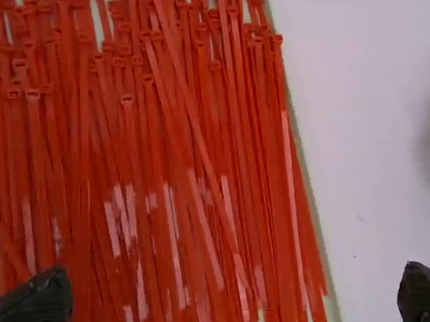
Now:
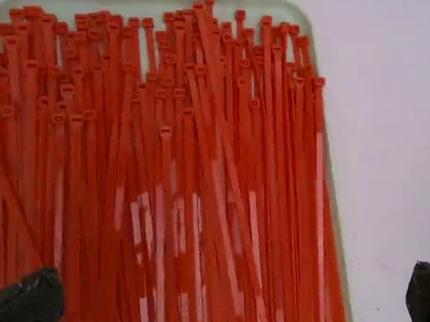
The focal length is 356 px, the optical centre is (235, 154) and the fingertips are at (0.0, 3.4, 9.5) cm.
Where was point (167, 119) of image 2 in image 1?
[127, 88]
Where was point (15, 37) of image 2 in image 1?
out of view
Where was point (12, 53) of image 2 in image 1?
out of view
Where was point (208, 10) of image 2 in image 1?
out of view
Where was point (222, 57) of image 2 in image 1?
[178, 22]
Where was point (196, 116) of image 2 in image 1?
[157, 82]
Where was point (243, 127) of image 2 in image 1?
[205, 89]
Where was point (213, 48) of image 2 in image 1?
[168, 14]
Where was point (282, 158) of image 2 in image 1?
[247, 118]
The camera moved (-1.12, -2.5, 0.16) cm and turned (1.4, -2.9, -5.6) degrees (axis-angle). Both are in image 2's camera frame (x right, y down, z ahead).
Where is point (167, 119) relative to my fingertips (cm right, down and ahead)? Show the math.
In image 1: (127, 88)
Lens distortion: small
Without the rotation = (127, 88) rotated by (-1.4, 2.9, 5.6) degrees = (153, 89)
Shift in y = 89 − 119 = -30 px
Pixels from centre = 89 − 154 = -65 px
Depth = (focal length × move down − pixels from centre × move ahead) / shift = (356 × (-2.5) − (-65) × 0.16) / (-30) = (-890 − (-10.4)) / (-30) = -879.6 / (-30) = 29.3 cm
Right of the camera = (x − centre x) × depth / focal length = (167 − 235) × 29.3 / 356 = -5.6 cm
Down from the camera = (y − centre y) × depth / focal length = (119 − 154) × 29.3 / 356 = -2.9 cm
From the fingertips = (right, down, depth) − fingertips = (-5.6, -2.9, 29.3) − (0.0, 3.4, 9.5) = (-5.6, -6.3, 19.8) cm
Would closing now pinch that exact spot? no
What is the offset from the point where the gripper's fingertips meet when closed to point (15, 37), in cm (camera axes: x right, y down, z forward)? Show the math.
In image 1: out of view, so can't triangulate
Estimated depth ≈ 25.9 cm
Right of the camera ≈ -16.2 cm
Down from the camera ≈ -8.6 cm
From the fingertips = (right, down, depth) − fingertips = (-16.2, -8.6, 25.9) − (0.0, 3.4, 9.5) = (-16.2, -12.0, 16.4) cm
Would closing now pinch that exact spot? no
